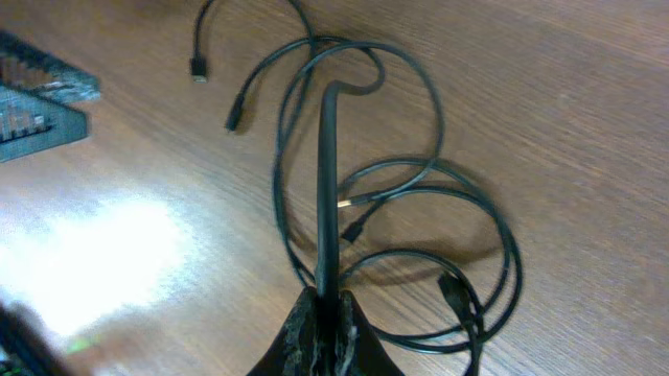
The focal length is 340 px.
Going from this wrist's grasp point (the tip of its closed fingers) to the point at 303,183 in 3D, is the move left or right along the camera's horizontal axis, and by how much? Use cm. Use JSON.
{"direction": "left", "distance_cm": 2.7}

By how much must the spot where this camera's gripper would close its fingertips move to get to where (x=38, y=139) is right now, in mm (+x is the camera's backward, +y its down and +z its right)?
(-83, -60, -155)

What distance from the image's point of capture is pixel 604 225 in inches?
10.10

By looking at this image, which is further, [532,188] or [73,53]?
[73,53]

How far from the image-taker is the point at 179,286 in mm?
373

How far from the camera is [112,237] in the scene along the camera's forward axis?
1.337 feet

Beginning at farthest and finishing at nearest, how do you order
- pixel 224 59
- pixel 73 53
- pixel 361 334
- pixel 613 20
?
pixel 73 53
pixel 224 59
pixel 613 20
pixel 361 334

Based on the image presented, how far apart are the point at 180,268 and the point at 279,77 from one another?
0.23 metres

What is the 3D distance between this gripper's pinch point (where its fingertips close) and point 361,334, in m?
0.03

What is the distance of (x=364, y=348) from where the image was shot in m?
0.06

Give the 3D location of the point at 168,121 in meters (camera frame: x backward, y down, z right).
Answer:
(-0.392, -0.075, -0.189)

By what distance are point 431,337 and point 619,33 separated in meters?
0.29

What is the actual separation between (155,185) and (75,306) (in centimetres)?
19.1

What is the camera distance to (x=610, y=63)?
26.2 cm

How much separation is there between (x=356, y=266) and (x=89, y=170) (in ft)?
1.19

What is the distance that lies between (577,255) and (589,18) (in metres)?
0.19

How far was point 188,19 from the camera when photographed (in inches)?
15.50

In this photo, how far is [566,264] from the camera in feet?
0.86

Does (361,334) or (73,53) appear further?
(73,53)

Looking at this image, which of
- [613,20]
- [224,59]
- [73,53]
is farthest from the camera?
[73,53]

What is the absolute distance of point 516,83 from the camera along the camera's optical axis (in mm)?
282

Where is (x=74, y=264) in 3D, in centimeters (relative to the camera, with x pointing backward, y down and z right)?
(-42.3, 9.9, -32.4)

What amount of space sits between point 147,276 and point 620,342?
0.45 meters

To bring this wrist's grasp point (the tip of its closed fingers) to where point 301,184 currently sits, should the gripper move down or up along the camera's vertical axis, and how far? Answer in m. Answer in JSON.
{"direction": "up", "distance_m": 0.037}

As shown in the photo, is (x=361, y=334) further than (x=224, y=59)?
No

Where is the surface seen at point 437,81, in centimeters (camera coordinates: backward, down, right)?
(-30.2, -9.4, 9.5)

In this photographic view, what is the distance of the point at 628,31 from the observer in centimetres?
26.0
